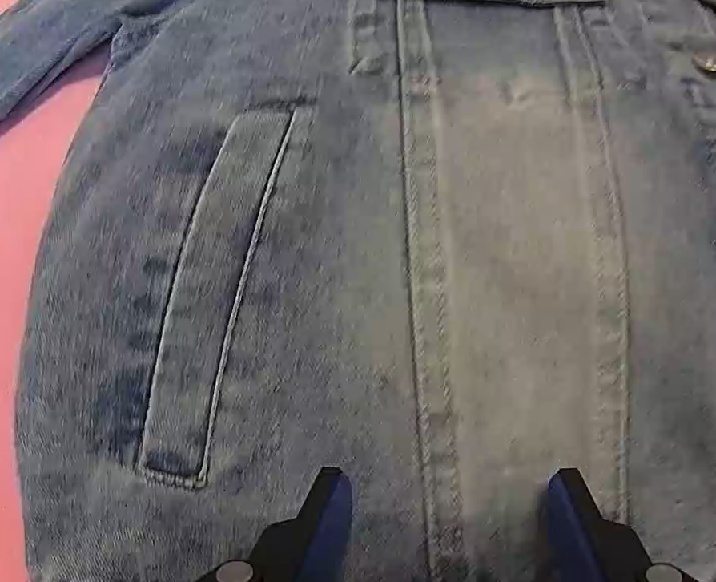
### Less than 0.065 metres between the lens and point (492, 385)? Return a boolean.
False

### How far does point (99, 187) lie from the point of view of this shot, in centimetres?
Approximately 16.4 centimetres

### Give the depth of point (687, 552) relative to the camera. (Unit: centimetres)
Approximately 9.4 centimetres

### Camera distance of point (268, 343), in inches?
Approximately 5.4 inches

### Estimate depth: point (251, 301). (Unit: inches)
Approximately 5.6 inches

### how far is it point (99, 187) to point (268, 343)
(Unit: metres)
Approximately 0.096 metres

